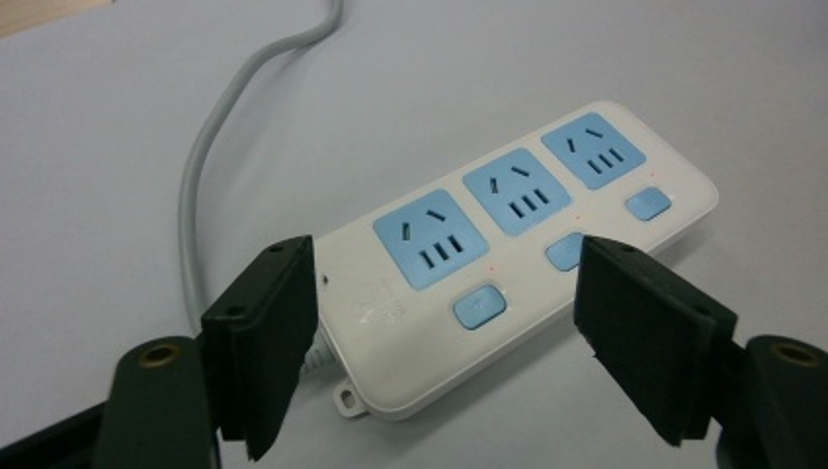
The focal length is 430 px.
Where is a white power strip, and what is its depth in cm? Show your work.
Location: (446, 270)
Edges: (446, 176), (544, 325)
Span in the image = sqrt((544 - 446)**2 + (325 - 176)**2) = 178 px
Actual span ~ 7.1 cm
Depth = focal length * actual span / span in the image = 430 * 7.1 / 178 = 17.2 cm
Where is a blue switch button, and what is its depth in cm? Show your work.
Location: (481, 305)
Edges: (458, 320), (501, 293)
Span in the image = sqrt((501 - 458)**2 + (320 - 293)**2) = 51 px
Actual span ~ 1.9 cm
Depth = focal length * actual span / span in the image = 430 * 1.9 / 51 = 16.0 cm
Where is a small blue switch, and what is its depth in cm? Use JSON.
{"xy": [565, 251], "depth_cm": 16.2}
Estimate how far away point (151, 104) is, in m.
0.24
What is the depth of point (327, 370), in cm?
16.9
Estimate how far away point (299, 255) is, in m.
0.09
